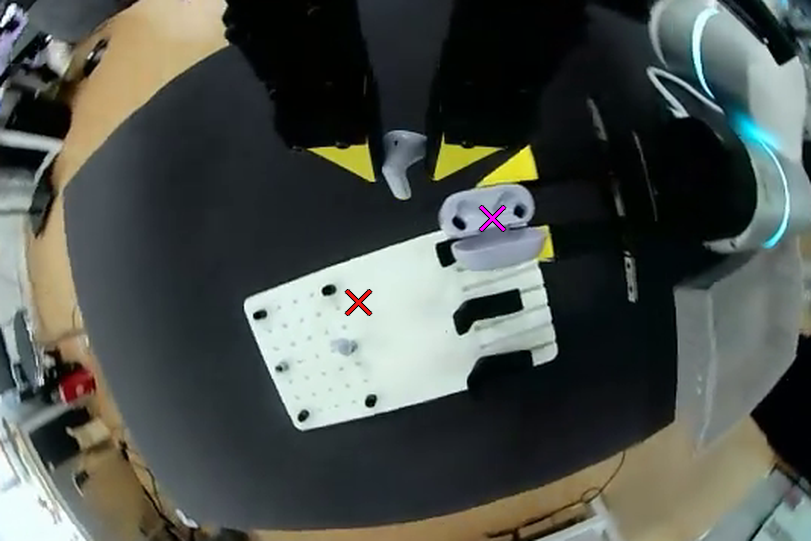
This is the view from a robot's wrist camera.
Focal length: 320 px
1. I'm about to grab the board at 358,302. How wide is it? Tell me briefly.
My estimate is 15.9 cm.
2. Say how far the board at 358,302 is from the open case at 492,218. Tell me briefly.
I get 17.7 cm.
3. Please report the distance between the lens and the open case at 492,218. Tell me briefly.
15.5 cm from the camera.
